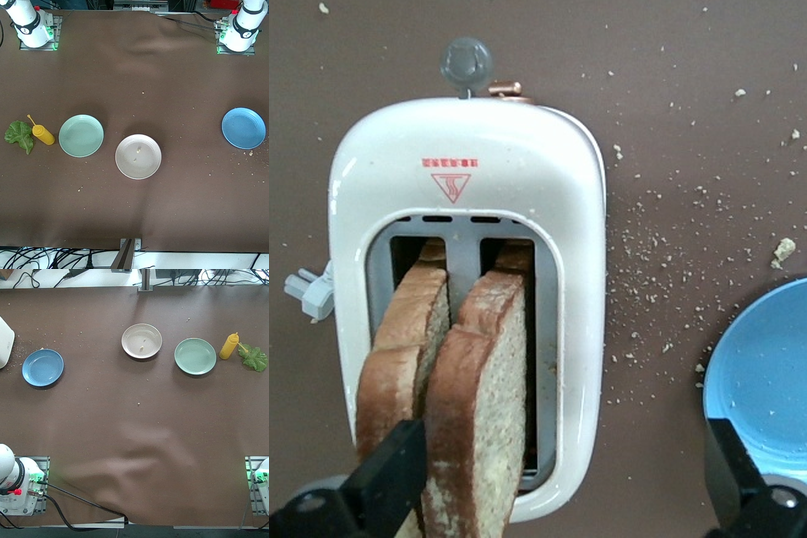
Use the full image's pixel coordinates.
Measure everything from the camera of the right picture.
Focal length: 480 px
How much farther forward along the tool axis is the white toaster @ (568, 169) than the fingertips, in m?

0.054 metres

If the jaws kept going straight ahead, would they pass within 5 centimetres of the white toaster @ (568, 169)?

no

